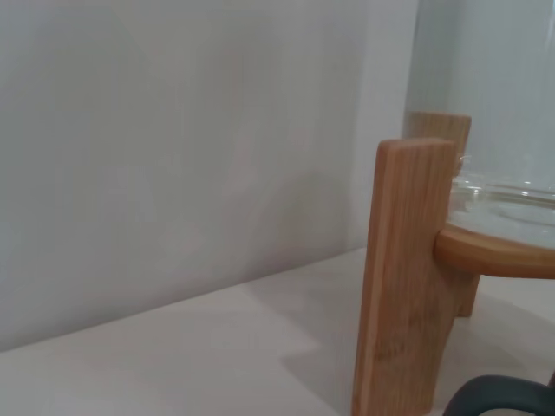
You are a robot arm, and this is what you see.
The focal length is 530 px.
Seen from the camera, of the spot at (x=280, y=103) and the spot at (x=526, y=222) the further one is the spot at (x=280, y=103).
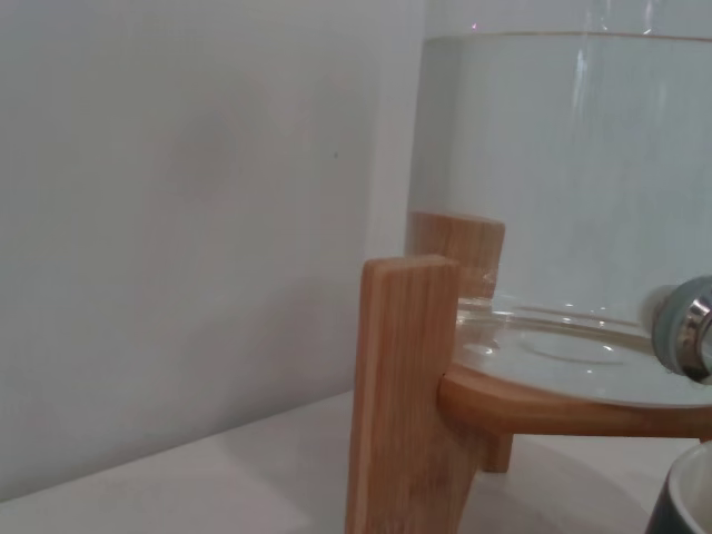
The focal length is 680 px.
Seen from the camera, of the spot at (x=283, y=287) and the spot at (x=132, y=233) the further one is the spot at (x=283, y=287).
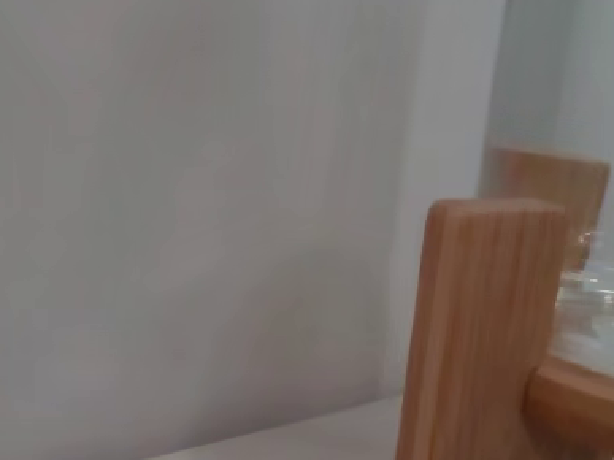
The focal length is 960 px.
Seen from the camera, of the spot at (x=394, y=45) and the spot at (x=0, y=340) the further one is the spot at (x=394, y=45).
